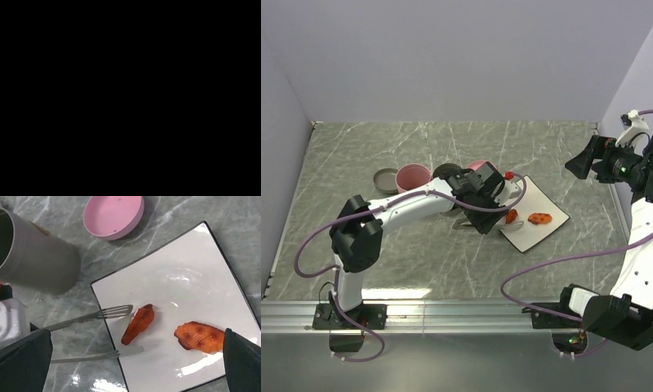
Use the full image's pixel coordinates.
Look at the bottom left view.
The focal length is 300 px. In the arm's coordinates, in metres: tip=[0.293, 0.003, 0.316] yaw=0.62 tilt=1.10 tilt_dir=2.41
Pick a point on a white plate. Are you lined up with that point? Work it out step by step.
White plate: pixel (194, 271)
Spot straight below the gripper: (228, 347)
Offset right in the picture ≈ -0.044 m
Offset up in the picture ≈ 0.115 m
Picture right, in the arm's axes = (cos(yaw), sin(yaw)) = (cos(0.62), sin(0.62)) = (0.814, 0.581)
Picture up, in the arm's axes = (-sin(yaw), cos(yaw)) = (-0.581, 0.814)
Move = offset right · picture right + offset up · picture up = -0.044 · (0.814, 0.581) + 0.115 · (-0.581, 0.814) = (-0.103, 0.068) m
Target = tip + move = (0.293, 0.003) + (-0.103, 0.068) = (0.190, 0.071) m
Length of the move = √((-0.103)² + 0.068²) = 0.123 m
Lined up (within 0.02 m)? 0.123 ≥ 0.02, so no
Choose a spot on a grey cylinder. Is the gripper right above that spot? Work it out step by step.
Grey cylinder: pixel (30, 258)
Spot straight below the gripper: (228, 347)
Offset right in the picture ≈ -0.258 m
Offset up in the picture ≈ 0.127 m
Picture right, in the arm's axes = (cos(yaw), sin(yaw)) = (cos(0.62), sin(0.62)) = (0.814, 0.581)
Picture up, in the arm's axes = (-sin(yaw), cos(yaw)) = (-0.581, 0.814)
Move = offset right · picture right + offset up · picture up = -0.258 · (0.814, 0.581) + 0.127 · (-0.581, 0.814) = (-0.284, -0.047) m
Target = tip + move = (0.293, 0.003) + (-0.284, -0.047) = (0.009, -0.044) m
Length of the move = √((-0.284)² + (-0.047)²) = 0.288 m
Lined up (within 0.02 m)? 0.288 ≥ 0.02, so no
